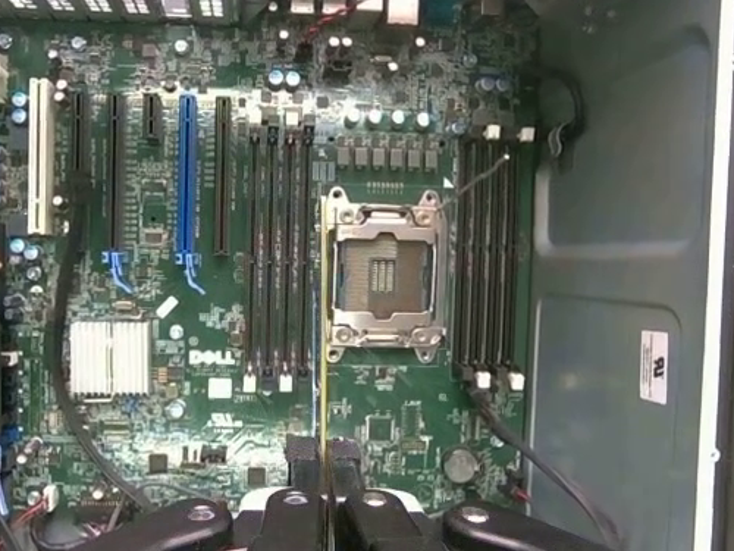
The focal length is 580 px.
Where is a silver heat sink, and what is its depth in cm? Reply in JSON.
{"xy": [112, 356], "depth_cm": 33.3}
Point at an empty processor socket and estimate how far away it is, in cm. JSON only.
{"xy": [382, 278], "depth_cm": 34.4}
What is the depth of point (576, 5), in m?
0.282
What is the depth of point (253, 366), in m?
0.340
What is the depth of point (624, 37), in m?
0.269
